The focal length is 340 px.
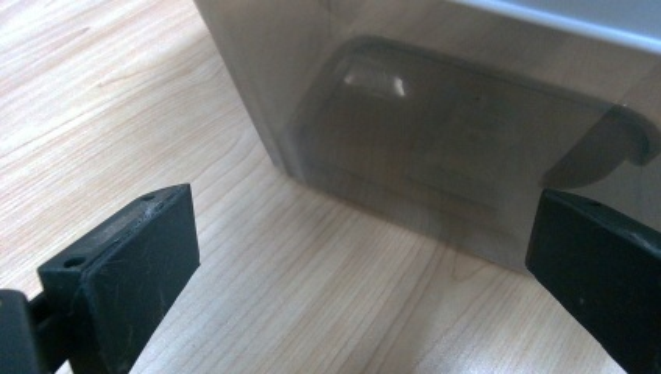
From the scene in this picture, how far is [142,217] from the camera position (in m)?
0.068

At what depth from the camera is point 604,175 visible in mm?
82

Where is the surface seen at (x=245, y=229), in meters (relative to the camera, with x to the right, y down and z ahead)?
(-0.040, 0.020, 0.161)

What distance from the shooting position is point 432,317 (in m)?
0.141

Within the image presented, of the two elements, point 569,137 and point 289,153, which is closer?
point 569,137

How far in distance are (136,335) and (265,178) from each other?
116 millimetres

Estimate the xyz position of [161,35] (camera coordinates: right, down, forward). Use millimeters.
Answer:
(-116, -105, 231)

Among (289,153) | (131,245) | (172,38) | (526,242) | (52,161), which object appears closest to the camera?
(131,245)

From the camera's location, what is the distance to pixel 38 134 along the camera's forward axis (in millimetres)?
189

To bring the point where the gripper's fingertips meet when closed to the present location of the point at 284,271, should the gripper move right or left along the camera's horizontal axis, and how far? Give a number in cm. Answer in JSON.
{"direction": "left", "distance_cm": 3.0}

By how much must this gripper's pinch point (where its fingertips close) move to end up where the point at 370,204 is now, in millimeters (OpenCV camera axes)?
(9, 1, 49)

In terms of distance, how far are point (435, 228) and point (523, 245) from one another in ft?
0.122

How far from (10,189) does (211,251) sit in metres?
0.114

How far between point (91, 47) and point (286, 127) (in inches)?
6.96

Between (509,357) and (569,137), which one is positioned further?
(509,357)

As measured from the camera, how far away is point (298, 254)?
15.4 cm

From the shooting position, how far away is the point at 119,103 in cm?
20.0

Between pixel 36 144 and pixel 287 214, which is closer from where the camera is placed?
pixel 287 214

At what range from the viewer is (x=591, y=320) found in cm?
7.2

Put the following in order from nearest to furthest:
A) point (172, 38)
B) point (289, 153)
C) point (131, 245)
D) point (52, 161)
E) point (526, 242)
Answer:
point (131, 245), point (526, 242), point (289, 153), point (52, 161), point (172, 38)

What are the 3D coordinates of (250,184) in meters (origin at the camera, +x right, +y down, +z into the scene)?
(-0.041, -0.001, 0.173)

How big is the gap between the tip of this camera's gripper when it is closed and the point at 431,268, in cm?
5.9

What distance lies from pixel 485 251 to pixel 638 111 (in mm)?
92

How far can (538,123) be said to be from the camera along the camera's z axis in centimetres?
8.0

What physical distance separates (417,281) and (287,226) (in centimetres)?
6.4

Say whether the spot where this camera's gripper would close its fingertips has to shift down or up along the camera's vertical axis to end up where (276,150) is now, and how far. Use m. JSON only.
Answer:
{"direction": "up", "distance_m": 0.025}

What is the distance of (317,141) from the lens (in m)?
0.143
